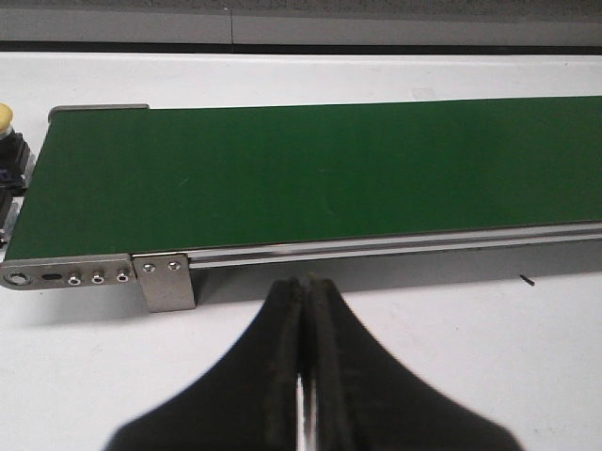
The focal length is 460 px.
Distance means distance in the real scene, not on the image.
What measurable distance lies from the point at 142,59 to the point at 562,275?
507mm

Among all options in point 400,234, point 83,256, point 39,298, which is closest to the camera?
point 83,256

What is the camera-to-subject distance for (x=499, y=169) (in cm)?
37.4

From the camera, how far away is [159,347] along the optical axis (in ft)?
1.080

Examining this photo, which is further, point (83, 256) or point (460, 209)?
point (460, 209)

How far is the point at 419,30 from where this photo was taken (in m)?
0.606

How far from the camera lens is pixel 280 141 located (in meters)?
0.379

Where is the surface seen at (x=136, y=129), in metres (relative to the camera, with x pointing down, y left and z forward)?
(-0.061, 0.134, 0.376)

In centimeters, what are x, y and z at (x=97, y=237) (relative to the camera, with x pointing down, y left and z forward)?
(2.1, 13.3, 30.3)

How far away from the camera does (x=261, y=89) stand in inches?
21.36

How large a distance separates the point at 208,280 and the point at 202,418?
31.5 centimetres

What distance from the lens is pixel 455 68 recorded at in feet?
1.989

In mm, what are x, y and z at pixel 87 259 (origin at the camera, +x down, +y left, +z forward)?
(34, 134, 290)

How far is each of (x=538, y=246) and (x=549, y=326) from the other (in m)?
0.080

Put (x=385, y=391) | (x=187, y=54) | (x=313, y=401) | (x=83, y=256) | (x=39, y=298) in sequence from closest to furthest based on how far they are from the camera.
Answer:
(x=385, y=391) → (x=313, y=401) → (x=83, y=256) → (x=39, y=298) → (x=187, y=54)

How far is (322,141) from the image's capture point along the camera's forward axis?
38.3 cm

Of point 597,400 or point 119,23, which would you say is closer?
point 597,400

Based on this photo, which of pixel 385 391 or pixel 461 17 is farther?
pixel 461 17

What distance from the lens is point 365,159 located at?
0.372 metres

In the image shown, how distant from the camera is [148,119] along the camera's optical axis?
385 mm

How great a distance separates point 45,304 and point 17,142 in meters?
0.143

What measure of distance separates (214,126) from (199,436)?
1.144 ft

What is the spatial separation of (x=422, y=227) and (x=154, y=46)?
0.426 metres
